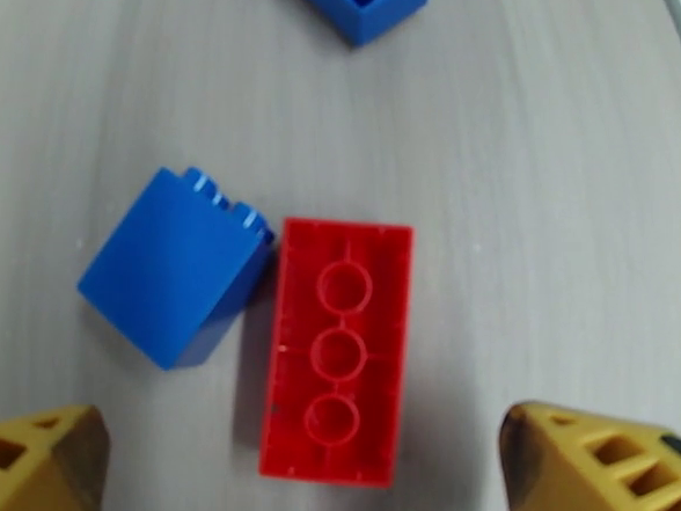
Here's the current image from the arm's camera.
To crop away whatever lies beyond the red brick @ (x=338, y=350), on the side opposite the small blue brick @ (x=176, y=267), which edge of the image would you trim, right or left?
Right.
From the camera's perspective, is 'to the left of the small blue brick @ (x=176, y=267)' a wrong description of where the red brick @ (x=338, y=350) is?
Yes.
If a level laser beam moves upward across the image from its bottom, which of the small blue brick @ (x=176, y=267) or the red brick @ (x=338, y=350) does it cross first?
The red brick.
